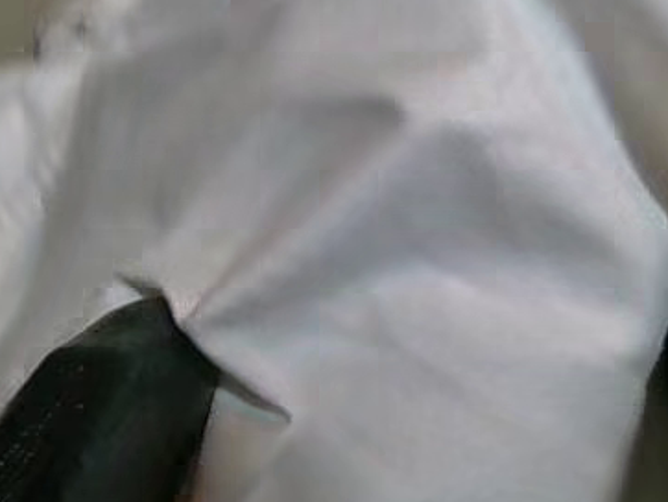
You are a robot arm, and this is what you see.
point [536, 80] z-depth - 4 inches
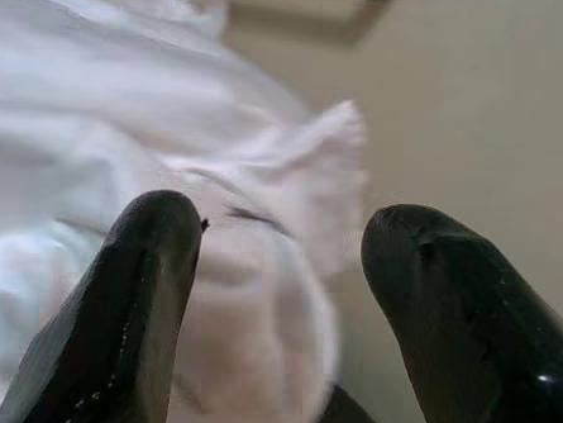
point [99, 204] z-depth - 6 inches
